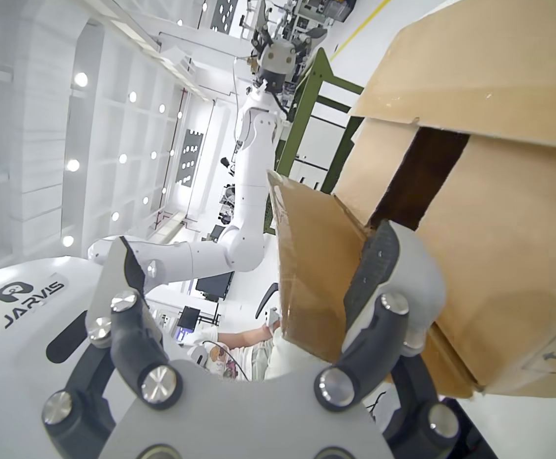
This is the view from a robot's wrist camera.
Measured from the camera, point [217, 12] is 5.20 m away.
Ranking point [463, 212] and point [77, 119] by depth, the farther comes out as point [77, 119].
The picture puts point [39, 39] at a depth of 2.84 m.
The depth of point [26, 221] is 3.64 m.
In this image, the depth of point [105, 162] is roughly 4.76 m.
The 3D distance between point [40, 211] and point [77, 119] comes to 1.90 m.
